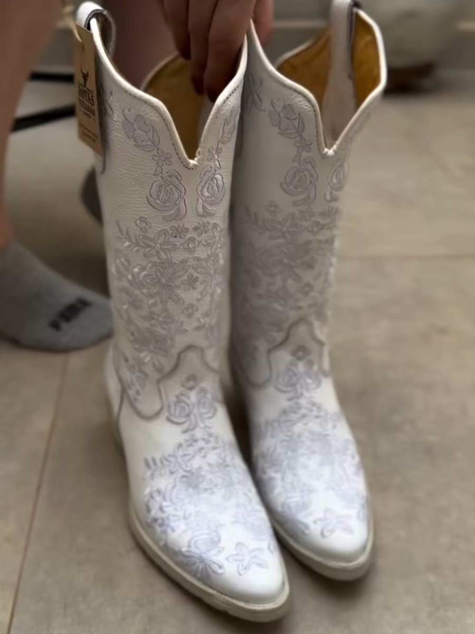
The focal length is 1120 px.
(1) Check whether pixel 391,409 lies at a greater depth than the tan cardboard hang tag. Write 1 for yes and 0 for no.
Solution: 1
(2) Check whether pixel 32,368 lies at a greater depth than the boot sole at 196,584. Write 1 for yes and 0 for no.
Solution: 1
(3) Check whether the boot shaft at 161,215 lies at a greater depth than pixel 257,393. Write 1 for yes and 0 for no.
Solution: 0
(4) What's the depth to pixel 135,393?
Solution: approx. 34.2 inches
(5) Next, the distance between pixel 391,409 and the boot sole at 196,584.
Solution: approx. 11.2 inches
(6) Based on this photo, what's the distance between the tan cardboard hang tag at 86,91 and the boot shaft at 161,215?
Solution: approx. 3.9 inches
